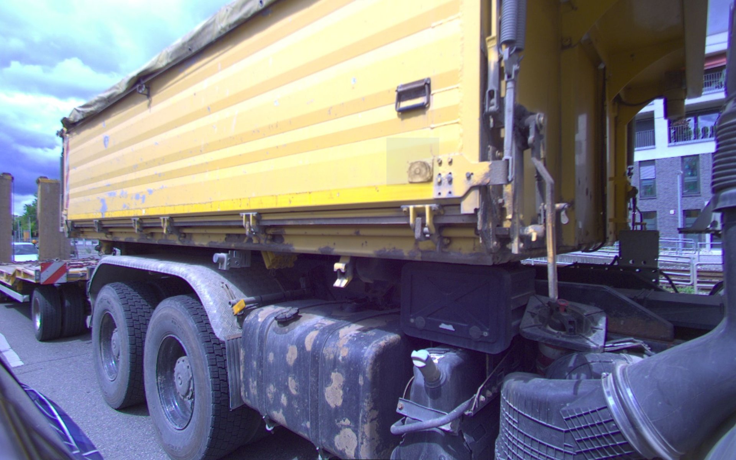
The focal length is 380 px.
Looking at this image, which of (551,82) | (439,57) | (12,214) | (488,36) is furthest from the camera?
(12,214)

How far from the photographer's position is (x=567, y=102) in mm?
1236

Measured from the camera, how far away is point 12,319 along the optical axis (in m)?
7.32

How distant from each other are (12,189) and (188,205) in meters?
13.8

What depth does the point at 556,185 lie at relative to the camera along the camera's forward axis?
122cm

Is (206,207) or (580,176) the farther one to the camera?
(206,207)

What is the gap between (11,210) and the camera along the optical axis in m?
12.0

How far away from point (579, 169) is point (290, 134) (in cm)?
128

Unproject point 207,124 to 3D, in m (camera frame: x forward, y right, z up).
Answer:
(1.75, -0.71, 0.47)

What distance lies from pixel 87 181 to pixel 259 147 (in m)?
2.54

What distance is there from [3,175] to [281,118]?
14.7 meters

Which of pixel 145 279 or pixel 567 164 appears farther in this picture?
pixel 145 279

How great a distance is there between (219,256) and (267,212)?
1.47 meters

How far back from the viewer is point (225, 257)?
280 cm

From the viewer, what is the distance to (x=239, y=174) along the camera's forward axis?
203 centimetres

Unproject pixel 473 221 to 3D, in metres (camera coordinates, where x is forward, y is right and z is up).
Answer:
(1.39, 0.40, 0.03)

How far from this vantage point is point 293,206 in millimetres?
1606

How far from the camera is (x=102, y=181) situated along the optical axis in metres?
3.12

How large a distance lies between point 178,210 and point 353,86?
1793mm

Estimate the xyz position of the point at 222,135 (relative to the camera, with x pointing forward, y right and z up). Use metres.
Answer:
(1.66, -0.61, 0.39)

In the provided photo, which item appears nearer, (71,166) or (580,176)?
(580,176)

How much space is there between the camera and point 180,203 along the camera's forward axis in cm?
233

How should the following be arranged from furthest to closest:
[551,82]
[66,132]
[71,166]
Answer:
[66,132]
[71,166]
[551,82]
